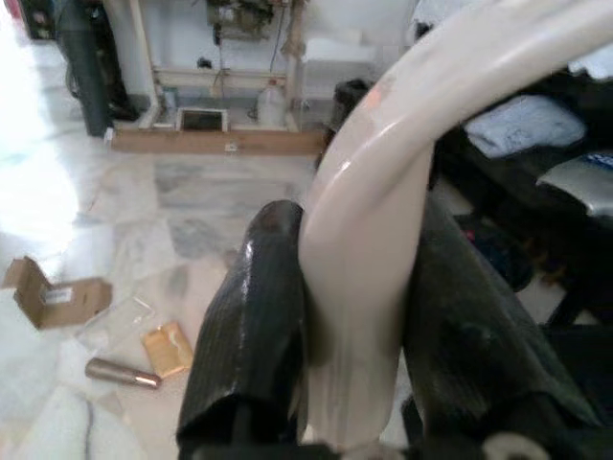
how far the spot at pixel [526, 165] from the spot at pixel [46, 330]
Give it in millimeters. 1187 millimeters
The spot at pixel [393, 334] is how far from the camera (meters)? 0.072 meters
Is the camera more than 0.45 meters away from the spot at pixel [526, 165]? Yes
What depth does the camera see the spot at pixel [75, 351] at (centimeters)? 89.4 centimeters
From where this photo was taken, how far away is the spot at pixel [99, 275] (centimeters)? 109.8 centimeters
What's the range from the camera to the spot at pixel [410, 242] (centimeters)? 6.2 centimeters
